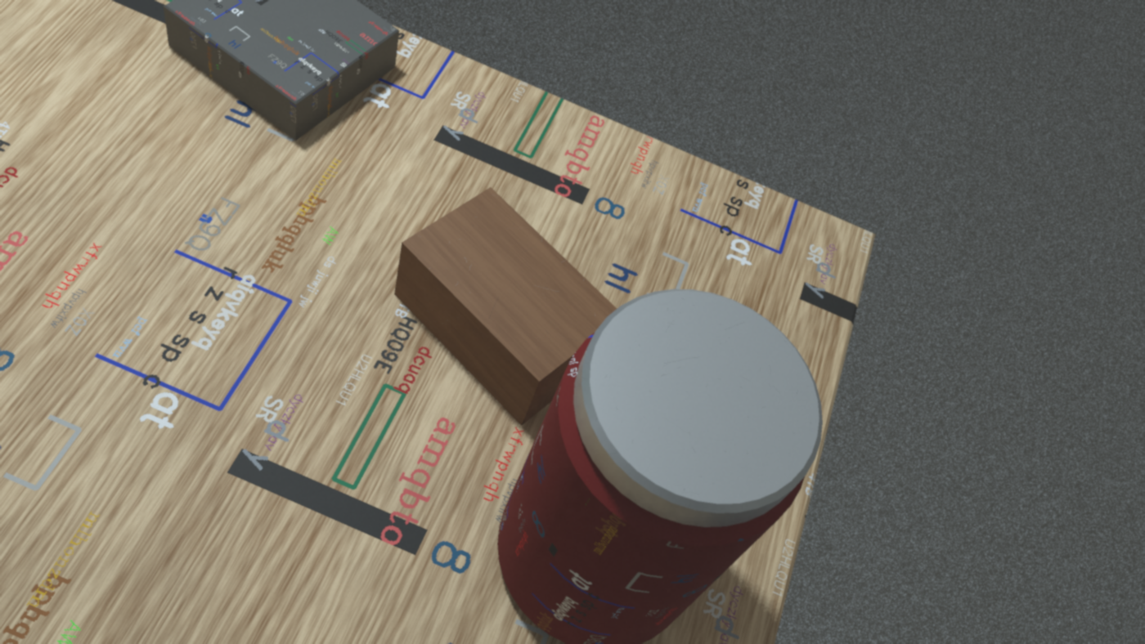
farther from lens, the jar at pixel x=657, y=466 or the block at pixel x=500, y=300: the block
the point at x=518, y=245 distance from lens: 46.6 cm
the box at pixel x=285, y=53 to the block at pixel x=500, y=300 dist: 17.4 cm
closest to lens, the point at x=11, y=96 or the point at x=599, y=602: the point at x=599, y=602
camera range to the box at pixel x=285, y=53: 51.3 cm
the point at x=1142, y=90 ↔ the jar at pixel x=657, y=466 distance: 221.4 cm
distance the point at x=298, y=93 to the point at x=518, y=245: 13.4 cm
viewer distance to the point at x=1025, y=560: 150.3 cm
